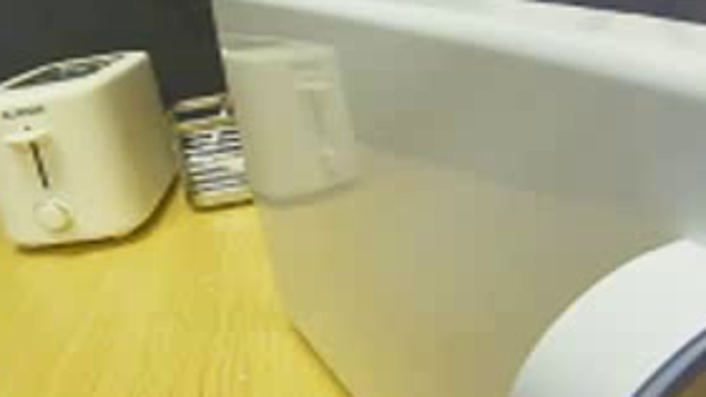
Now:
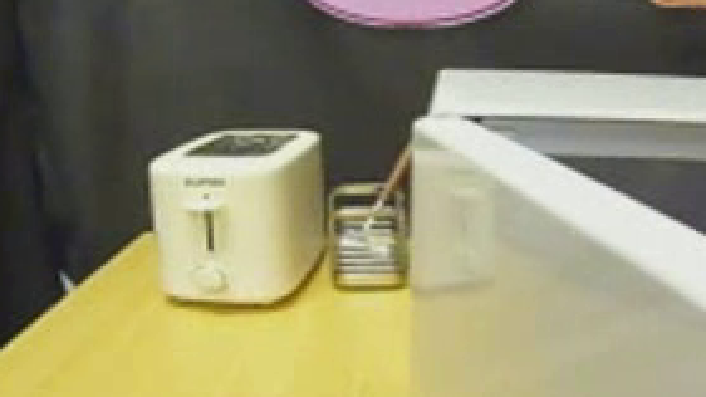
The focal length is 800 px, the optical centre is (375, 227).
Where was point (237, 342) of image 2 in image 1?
[93, 284]
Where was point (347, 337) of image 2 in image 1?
[211, 261]
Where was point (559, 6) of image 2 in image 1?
out of view
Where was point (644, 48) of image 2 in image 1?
out of view
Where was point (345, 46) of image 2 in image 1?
out of view
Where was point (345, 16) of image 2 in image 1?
out of view
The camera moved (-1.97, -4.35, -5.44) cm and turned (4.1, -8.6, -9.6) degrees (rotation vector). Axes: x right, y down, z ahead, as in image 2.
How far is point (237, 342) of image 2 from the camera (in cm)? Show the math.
Match in image 1: (93, 284)
Lens distortion: too large to triangulate
Depth ≈ 63.0 cm
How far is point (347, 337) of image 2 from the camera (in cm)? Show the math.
Match in image 1: (211, 261)
Lens distortion: too large to triangulate
Depth ≈ 64.0 cm
